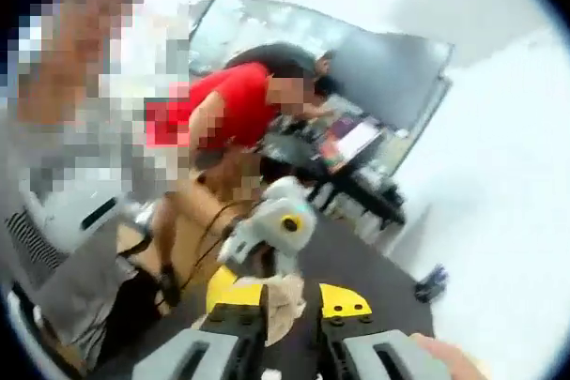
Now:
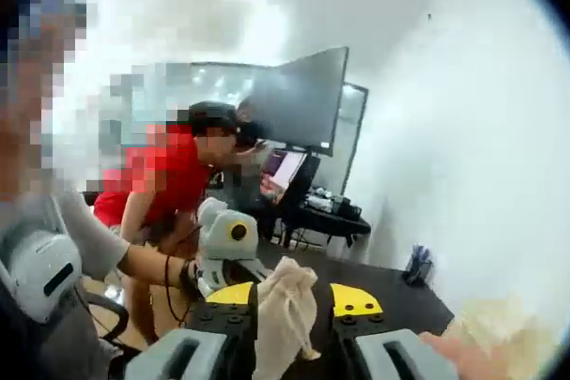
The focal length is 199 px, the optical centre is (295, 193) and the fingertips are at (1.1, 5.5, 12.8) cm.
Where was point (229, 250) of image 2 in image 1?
[275, 236]
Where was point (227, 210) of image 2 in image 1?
[291, 198]
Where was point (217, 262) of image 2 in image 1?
[255, 237]
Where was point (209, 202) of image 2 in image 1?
[279, 183]
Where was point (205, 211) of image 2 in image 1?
[272, 189]
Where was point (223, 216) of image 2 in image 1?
[286, 204]
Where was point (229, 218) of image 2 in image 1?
[290, 208]
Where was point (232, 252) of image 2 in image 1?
[276, 240]
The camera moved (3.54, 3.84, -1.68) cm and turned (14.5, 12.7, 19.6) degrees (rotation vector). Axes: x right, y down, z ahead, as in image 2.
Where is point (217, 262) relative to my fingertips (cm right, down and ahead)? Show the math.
Match in image 1: (255, 237)
Lens distortion: too large to triangulate
Estimated depth ≈ 23.2 cm
Right of the camera ≈ -10.0 cm
Down from the camera ≈ 8.9 cm
From the fingertips = (right, down, depth) - fingertips = (-10.0, 8.9, 23.2) - (1.1, 5.5, 12.8) = (-11.1, 3.4, 10.4) cm
Would closing now pinch that exact spot? no
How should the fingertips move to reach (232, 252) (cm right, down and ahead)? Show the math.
Match in image 1: (276, 240)
Lens distortion: too large to triangulate
Estimated depth ≈ 24.8 cm
Right of the camera ≈ -8.4 cm
Down from the camera ≈ 7.9 cm
From the fingertips = (right, down, depth) - fingertips = (-8.4, 7.9, 24.8) - (1.1, 5.5, 12.8) = (-9.5, 2.4, 12.0) cm
Would closing now pinch that exact spot? no
